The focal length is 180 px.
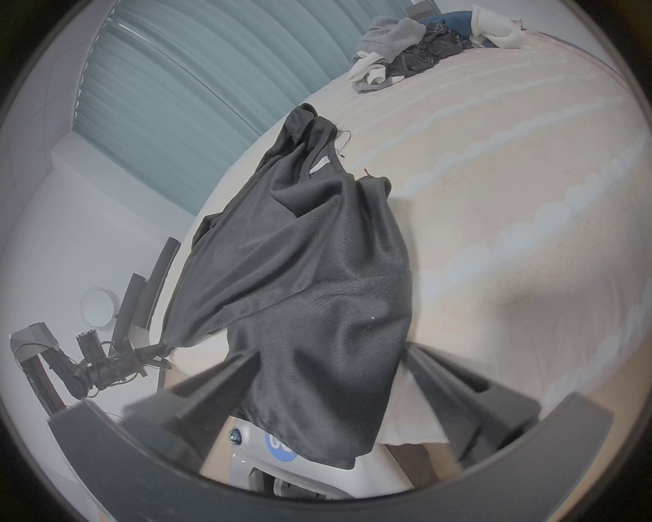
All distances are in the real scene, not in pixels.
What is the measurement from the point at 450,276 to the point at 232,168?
4.710 ft

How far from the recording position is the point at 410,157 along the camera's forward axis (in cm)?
12.8

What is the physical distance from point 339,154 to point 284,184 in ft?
0.261

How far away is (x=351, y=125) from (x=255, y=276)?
0.837 ft

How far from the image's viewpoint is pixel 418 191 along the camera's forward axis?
0.109m

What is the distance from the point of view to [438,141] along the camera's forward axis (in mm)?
116

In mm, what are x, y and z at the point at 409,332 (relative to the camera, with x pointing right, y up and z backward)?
(42, -36, -81)

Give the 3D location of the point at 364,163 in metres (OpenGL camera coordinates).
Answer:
(0.039, 0.097, -0.161)

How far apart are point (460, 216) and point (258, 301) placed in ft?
0.529

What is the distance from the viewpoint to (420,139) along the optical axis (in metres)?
0.130

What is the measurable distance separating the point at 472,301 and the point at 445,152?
114 mm

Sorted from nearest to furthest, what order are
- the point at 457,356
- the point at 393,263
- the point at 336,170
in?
1. the point at 457,356
2. the point at 393,263
3. the point at 336,170

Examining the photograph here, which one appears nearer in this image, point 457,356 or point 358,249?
point 457,356

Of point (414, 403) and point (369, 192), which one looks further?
point (369, 192)

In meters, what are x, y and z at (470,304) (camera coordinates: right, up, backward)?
(0.067, -0.020, -0.066)

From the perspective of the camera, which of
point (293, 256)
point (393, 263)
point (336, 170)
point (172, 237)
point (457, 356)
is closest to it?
point (457, 356)

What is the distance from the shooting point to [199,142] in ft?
4.391

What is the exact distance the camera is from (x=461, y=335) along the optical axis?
0.063 m

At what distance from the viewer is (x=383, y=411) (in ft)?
0.232

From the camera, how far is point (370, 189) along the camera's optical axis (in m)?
0.113

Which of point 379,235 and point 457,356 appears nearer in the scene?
point 457,356

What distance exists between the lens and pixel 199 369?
181 mm

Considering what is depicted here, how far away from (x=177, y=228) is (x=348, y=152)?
2755 mm
